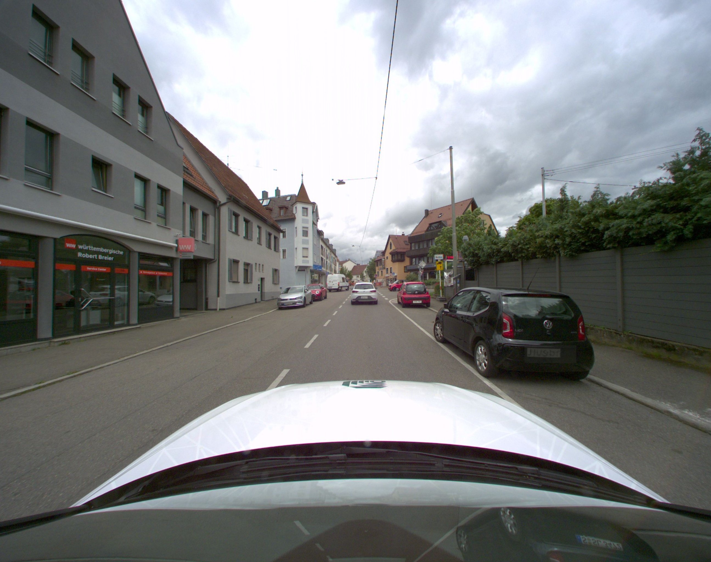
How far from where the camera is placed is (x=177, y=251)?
12.0 meters

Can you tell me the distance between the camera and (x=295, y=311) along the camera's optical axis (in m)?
14.6

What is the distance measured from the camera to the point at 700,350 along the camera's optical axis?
4437 mm

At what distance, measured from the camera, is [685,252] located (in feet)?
15.4

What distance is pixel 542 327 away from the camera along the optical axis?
12.9ft

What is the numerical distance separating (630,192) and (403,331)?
5.94 meters

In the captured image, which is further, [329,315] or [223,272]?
[223,272]

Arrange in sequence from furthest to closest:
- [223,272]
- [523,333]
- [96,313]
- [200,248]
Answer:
1. [223,272]
2. [200,248]
3. [96,313]
4. [523,333]

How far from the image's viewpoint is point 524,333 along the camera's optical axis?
13.2ft

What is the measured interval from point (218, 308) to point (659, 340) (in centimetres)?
1781

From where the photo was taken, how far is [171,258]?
11.9 meters

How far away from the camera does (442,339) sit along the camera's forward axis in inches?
261

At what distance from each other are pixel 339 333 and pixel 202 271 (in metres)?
12.1

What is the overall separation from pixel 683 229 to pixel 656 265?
0.85 metres

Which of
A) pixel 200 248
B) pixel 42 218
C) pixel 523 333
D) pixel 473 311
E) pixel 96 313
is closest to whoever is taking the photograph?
pixel 523 333

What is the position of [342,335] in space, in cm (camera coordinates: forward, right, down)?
(747, -50, 156)

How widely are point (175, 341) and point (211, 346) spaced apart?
6.78 feet

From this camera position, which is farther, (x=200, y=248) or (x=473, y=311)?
(x=200, y=248)

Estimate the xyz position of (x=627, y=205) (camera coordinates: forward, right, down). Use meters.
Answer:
(5.73, 5.75, -1.56)

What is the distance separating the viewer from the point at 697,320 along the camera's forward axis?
14.9 feet

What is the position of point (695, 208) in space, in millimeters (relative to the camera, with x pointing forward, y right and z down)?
(4497, 5663, -1179)

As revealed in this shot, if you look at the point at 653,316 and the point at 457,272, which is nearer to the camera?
the point at 653,316

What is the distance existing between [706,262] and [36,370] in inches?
483
